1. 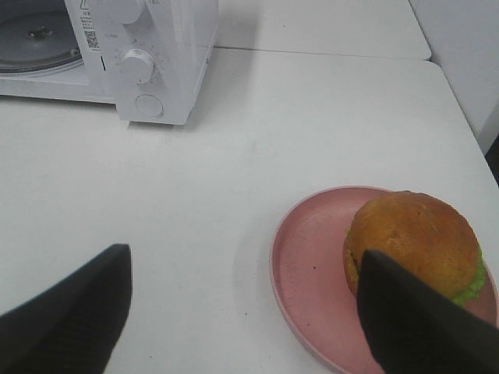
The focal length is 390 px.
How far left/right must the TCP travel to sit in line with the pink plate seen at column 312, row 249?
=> 0.070 m right
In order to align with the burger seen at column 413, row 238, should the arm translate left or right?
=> right
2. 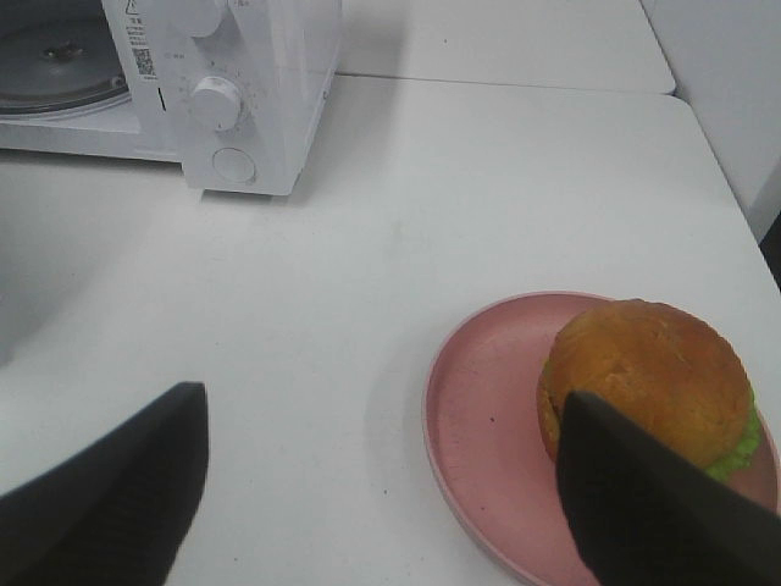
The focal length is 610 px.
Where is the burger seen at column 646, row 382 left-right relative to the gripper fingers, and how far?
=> 0.128 m right
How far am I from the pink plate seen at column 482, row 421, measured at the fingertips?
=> approx. 0.284 m
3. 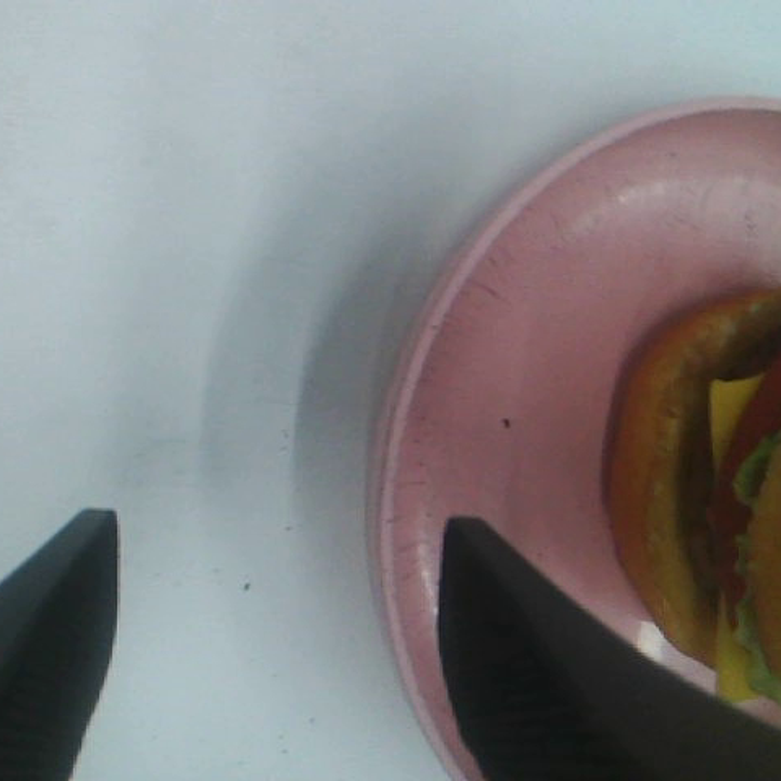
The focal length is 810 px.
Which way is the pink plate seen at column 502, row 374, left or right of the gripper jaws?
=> right
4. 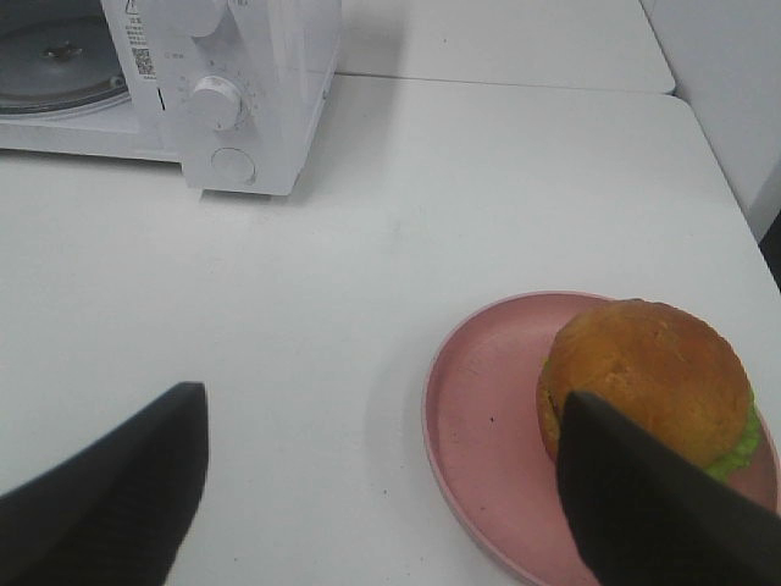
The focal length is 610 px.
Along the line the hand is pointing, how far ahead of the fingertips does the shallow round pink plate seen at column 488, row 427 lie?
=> approx. 0.224 m
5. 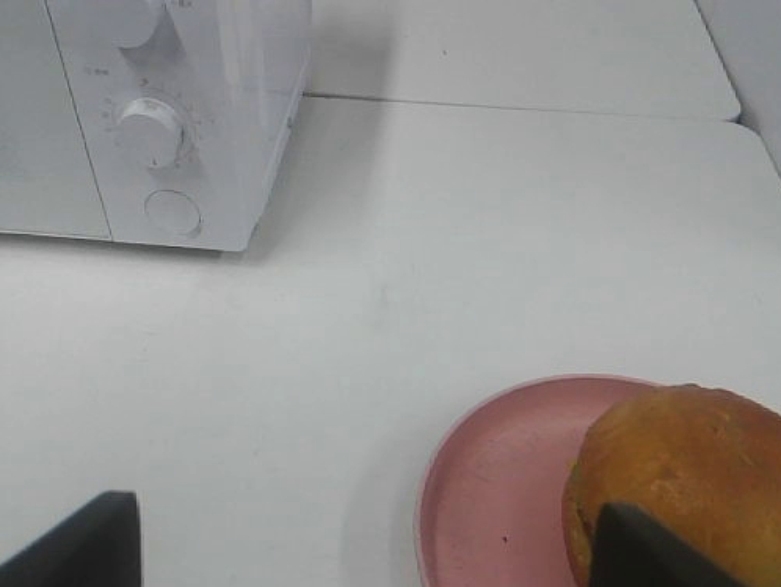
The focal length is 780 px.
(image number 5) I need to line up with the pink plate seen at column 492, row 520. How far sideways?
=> 0.064 m right
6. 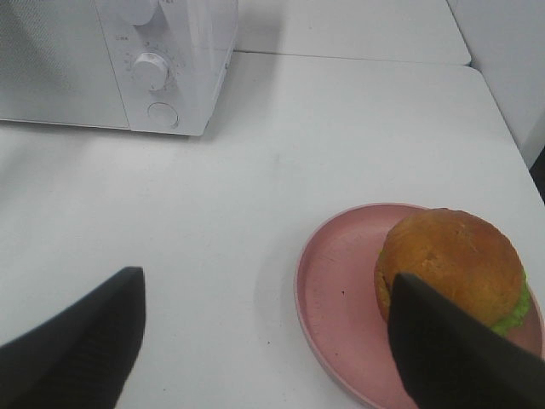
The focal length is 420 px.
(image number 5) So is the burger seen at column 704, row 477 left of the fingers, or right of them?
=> right
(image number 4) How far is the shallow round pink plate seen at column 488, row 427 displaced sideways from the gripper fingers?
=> 0.067 m right
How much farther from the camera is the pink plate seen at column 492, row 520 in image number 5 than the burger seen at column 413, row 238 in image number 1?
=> 0.097 m
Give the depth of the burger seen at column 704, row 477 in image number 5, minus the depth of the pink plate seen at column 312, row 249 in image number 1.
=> -0.103 m
